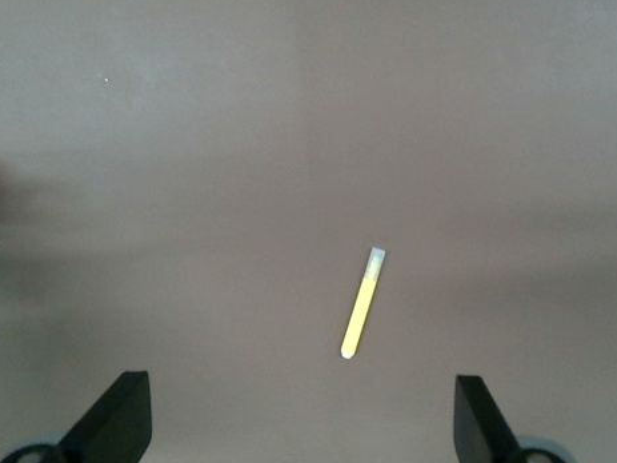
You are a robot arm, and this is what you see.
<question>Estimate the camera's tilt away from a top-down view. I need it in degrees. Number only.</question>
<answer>14</answer>
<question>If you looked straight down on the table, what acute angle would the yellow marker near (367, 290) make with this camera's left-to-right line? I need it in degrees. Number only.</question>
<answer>75</answer>
